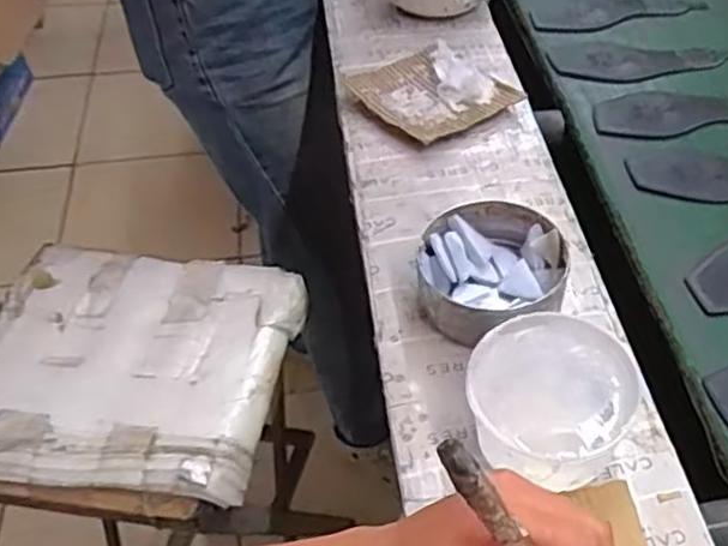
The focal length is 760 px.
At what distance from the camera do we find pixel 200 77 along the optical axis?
96.5cm

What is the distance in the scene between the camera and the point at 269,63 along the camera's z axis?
0.978 m

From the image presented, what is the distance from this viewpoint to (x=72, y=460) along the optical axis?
75.8cm

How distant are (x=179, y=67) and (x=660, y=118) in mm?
576

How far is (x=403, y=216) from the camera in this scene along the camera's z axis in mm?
710

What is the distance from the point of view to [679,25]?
0.920 meters

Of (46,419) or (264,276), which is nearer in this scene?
(46,419)

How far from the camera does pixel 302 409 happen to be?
155.5 centimetres

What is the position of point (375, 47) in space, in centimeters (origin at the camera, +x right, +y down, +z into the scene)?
(2.0, -26.0, 91.0)

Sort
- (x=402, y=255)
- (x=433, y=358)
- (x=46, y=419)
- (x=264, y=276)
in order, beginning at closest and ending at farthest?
(x=433, y=358) < (x=402, y=255) < (x=46, y=419) < (x=264, y=276)

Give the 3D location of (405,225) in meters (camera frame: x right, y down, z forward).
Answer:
(0.042, -0.043, 0.701)

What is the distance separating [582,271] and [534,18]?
0.447 meters

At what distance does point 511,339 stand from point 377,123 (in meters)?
0.341

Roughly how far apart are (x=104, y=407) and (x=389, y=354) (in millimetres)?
330

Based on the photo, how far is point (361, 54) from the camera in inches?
35.28

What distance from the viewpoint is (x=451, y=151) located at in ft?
2.482

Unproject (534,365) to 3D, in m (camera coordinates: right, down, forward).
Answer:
(0.121, 0.065, 0.525)

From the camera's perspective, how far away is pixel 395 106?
0.802 m

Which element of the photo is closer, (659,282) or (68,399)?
(659,282)

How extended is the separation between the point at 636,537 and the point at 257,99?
0.708 meters

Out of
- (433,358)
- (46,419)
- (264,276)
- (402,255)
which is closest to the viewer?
(433,358)

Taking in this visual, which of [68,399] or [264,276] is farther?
[264,276]

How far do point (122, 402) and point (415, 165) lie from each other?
0.365m
